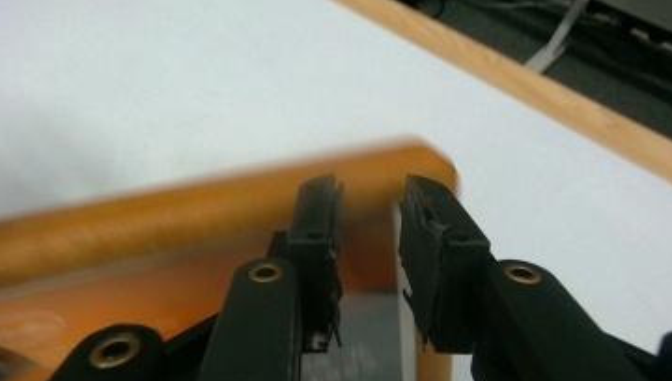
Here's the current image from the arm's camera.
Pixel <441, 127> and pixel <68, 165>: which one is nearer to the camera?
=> pixel <68, 165>
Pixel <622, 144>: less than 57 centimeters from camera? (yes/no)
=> yes
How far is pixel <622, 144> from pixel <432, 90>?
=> 18.5 centimeters
